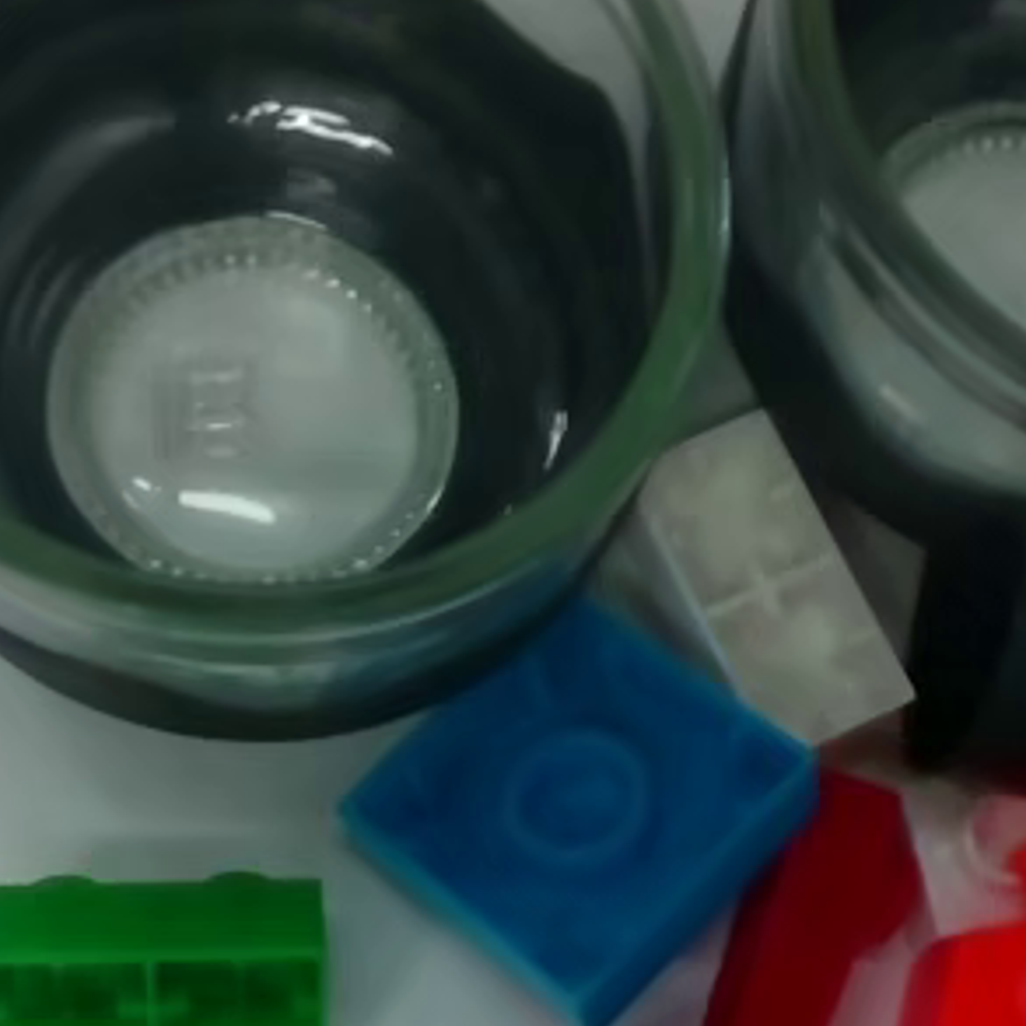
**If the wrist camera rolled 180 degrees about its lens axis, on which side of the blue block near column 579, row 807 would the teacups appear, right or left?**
right

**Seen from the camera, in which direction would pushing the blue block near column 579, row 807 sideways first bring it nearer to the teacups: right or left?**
left

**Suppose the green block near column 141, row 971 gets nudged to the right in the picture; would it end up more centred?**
yes

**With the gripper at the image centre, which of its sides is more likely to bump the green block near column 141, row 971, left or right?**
left

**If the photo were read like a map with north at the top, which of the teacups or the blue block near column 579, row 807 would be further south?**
the blue block

